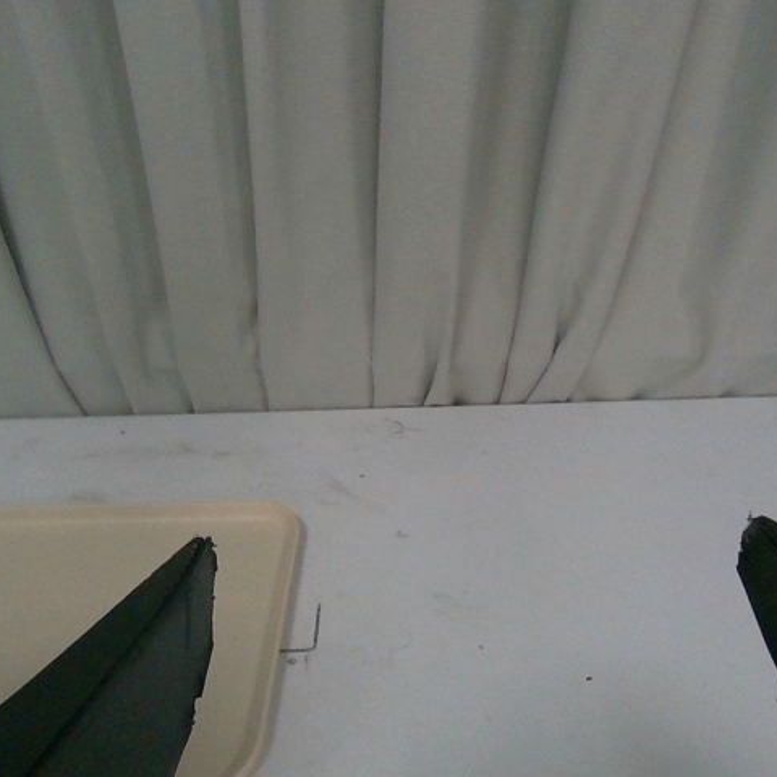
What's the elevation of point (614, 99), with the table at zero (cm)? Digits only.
27.6
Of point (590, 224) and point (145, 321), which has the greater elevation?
point (590, 224)
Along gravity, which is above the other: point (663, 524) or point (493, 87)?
point (493, 87)
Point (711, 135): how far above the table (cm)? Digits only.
24.9
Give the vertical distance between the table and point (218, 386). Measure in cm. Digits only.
3.6
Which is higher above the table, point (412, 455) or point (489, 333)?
point (489, 333)
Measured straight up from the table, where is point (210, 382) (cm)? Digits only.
4.1
